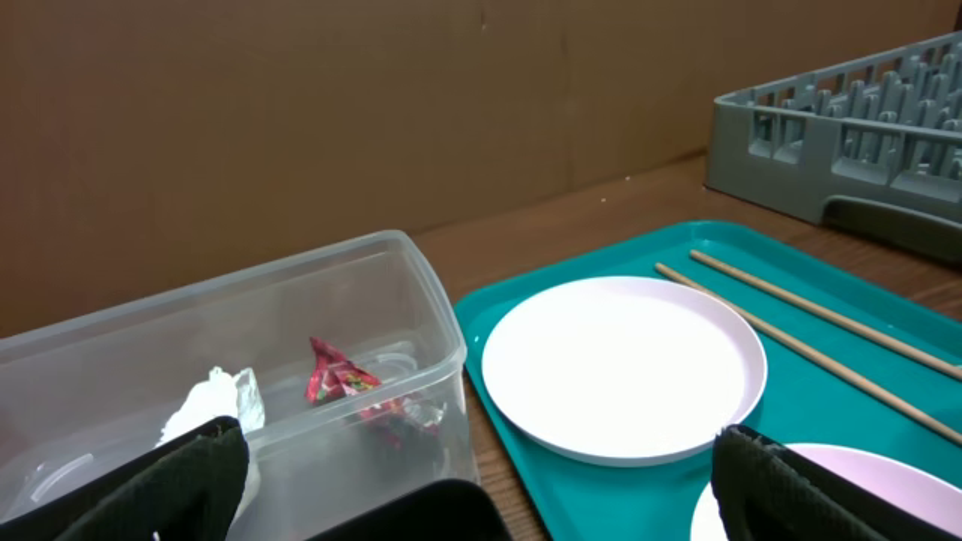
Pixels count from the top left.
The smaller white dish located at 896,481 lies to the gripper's right.
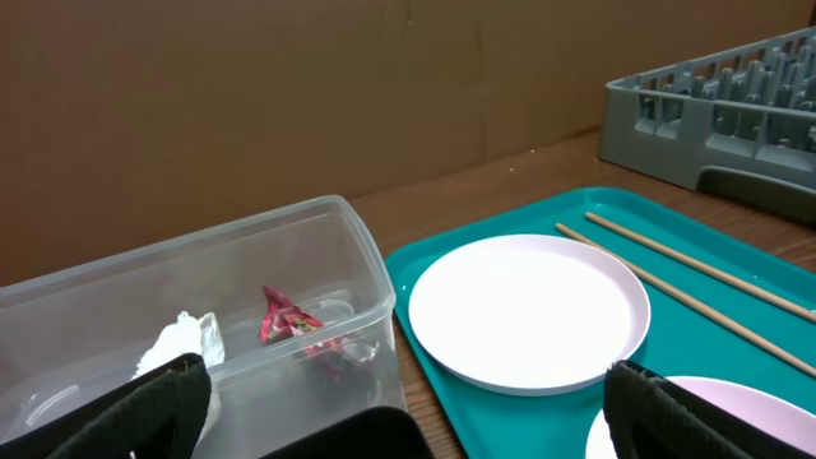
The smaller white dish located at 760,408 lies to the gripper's right.
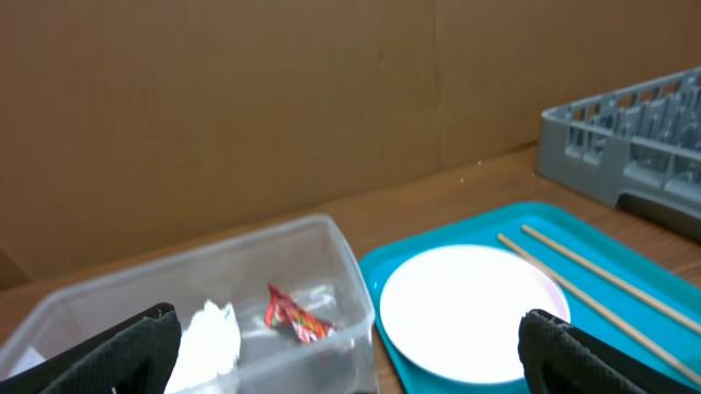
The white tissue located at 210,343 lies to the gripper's left.
